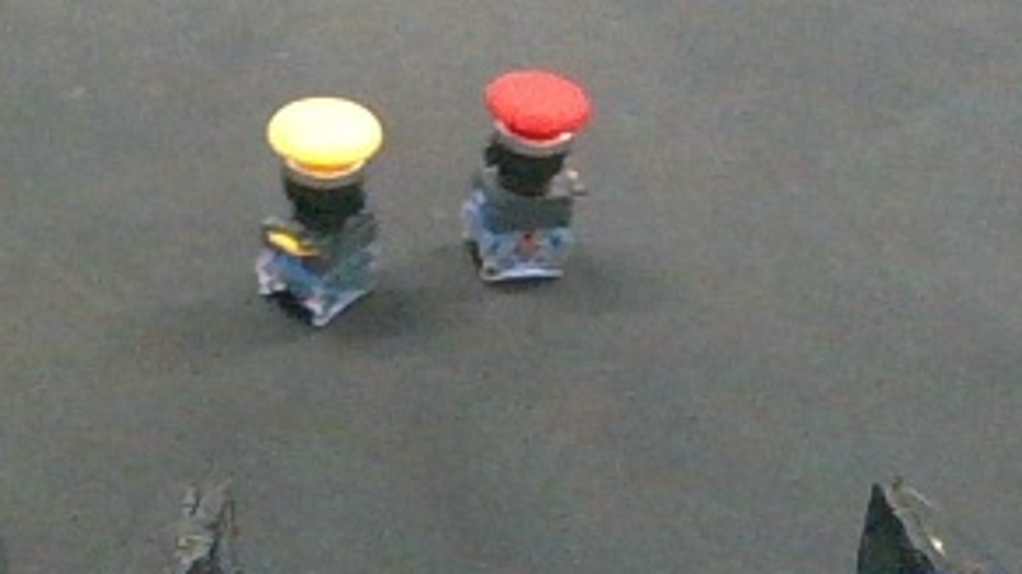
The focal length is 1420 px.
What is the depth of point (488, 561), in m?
0.45
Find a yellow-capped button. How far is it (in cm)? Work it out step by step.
Position in the image: (323, 138)
Edges: (267, 140), (379, 140)
Size in the image = 379 - 267 = 112 px
Actual size ≈ 3.9 cm
Depth = focal length × actual size / size in the image = 1420 × 3.9 / 112 = 49.4 cm
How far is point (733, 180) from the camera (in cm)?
64.2
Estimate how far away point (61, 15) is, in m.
0.72
